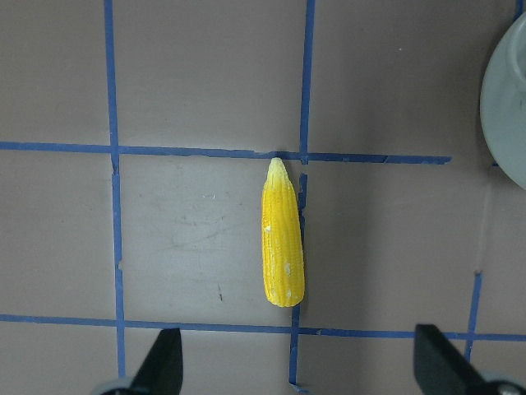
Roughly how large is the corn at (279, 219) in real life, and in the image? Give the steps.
Physical size ≈ 18.2 cm
Opposite edges: (276, 158), (285, 306)
Size in pixels = sqrt((285 - 276)^2 + (306 - 158)^2) = 148 px
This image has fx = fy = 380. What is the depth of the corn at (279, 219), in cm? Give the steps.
Distance = focal length * physical size / size in pixels = 380 * 18.2 / 148 = 46.7 cm
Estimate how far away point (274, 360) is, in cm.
53.2
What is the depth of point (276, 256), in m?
0.451
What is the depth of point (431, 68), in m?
0.456
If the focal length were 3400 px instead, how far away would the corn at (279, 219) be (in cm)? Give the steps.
Distance = focal length * physical size / size in pixels = 3400 * 18.2 / 148 = 418.1 cm
